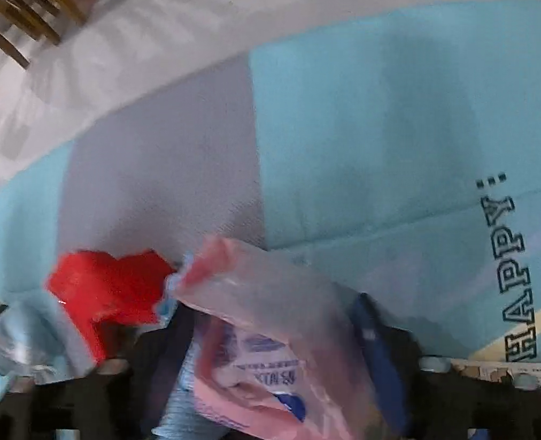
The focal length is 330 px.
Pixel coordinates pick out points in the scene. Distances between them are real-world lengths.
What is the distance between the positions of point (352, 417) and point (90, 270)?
13.5 cm

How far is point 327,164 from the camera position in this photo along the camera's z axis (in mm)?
164

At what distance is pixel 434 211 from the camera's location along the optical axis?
0.139 metres

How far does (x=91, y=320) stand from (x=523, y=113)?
256mm

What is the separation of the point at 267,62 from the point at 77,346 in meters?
0.234

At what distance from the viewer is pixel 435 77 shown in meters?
0.155

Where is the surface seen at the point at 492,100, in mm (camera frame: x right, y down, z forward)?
(119, -64, 140)

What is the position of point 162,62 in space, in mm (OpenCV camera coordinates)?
(-283, -409, 762)

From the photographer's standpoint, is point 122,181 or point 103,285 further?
point 122,181

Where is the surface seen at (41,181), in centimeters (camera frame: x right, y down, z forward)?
(-21.7, -3.7, 25.7)

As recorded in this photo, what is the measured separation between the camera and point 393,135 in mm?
156

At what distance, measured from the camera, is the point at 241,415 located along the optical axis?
9.3cm

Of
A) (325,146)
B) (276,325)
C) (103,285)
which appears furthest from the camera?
(325,146)

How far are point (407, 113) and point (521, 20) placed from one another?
0.410 feet

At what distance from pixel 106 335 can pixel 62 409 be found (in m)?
0.111

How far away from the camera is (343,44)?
0.596 ft

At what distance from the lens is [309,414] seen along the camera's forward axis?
0.089m

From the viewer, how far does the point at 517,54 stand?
0.139 m

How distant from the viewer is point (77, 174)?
0.234 m

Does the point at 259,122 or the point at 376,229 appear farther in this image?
the point at 259,122

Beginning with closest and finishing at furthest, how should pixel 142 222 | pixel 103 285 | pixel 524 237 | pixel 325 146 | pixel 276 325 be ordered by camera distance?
pixel 276 325
pixel 524 237
pixel 103 285
pixel 325 146
pixel 142 222

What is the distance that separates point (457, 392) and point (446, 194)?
102mm

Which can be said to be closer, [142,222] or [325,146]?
[325,146]
